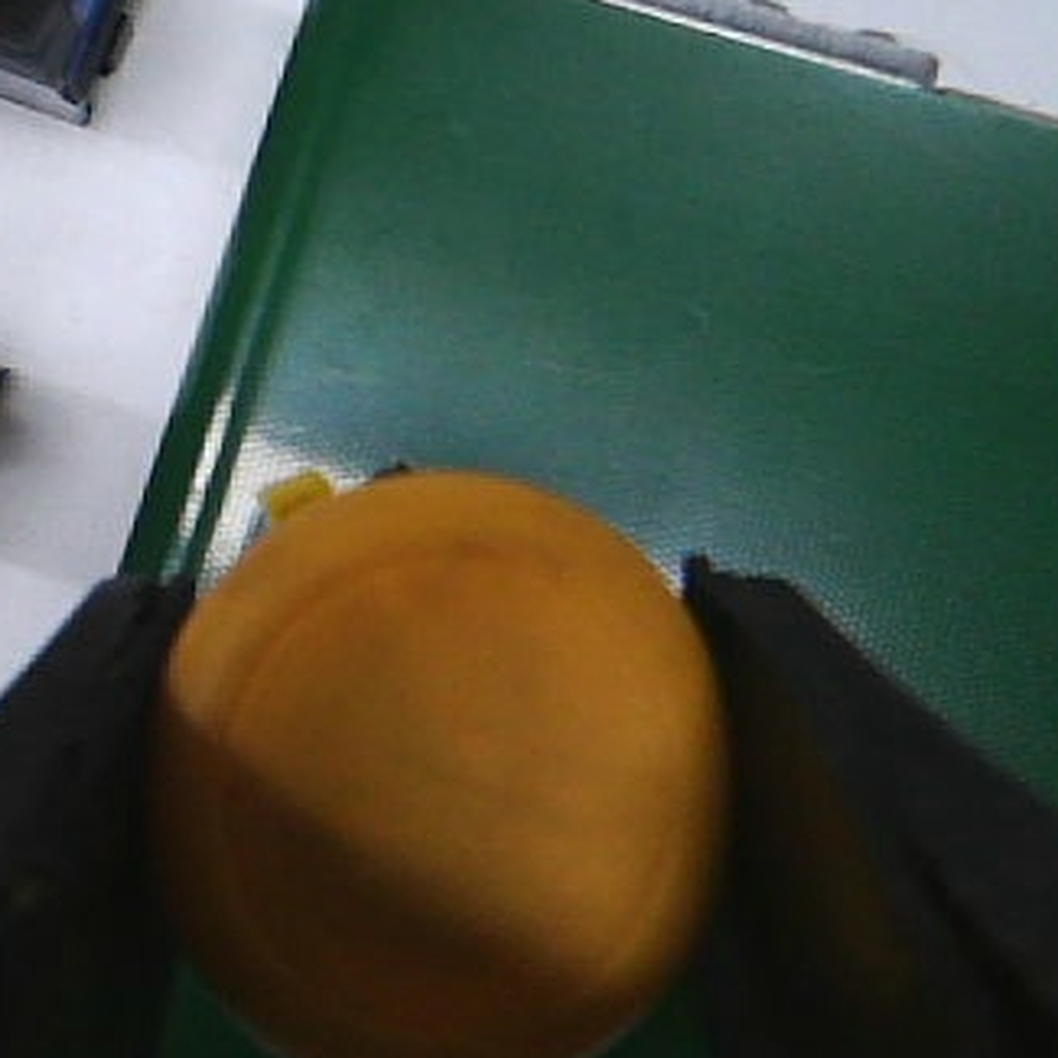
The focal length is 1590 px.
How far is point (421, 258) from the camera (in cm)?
19.6
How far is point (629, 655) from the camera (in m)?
0.10
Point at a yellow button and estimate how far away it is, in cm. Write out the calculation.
Location: (437, 763)
Endpoints: (154, 786), (724, 786)
Span in pixels = 724 - 154 = 570 px
Physical span: about 3.7 cm
Distance from the camera = focal length * physical span / span in pixels = 1590 * 3.7 / 570 = 10.3 cm
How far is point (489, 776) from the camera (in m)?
0.10
